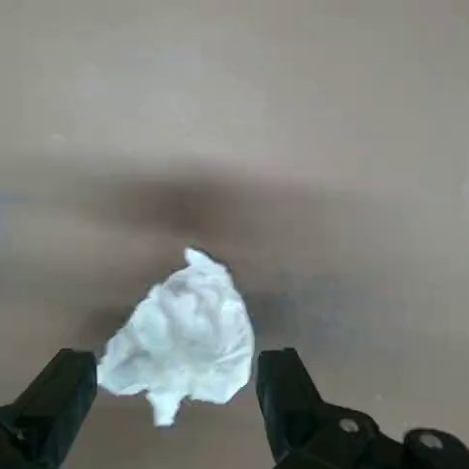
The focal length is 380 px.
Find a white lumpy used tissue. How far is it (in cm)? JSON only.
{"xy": [186, 342], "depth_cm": 20.4}
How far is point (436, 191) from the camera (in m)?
0.226
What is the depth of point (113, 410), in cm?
24.8
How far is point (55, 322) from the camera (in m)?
0.234
